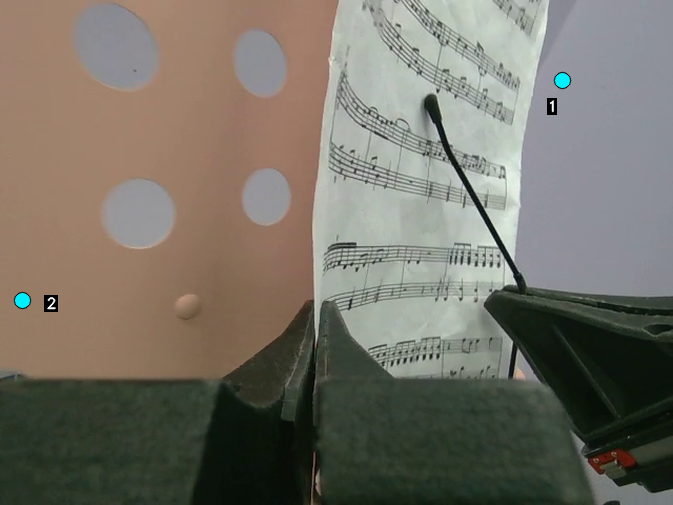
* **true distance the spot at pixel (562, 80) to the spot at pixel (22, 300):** 65.0 cm.
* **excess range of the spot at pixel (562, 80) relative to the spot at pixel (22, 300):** 45.8 cm.
